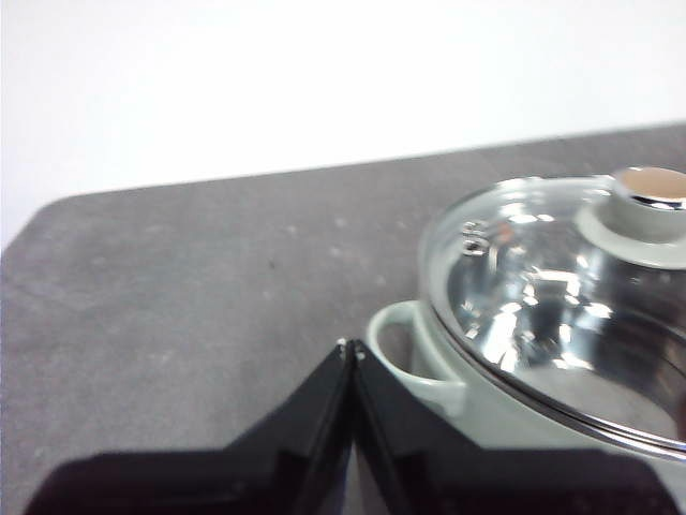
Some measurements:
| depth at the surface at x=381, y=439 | 3 inches |
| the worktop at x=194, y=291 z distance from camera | 21 inches |
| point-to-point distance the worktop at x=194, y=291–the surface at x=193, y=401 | 6 inches |
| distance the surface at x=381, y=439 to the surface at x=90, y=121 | 30 inches |
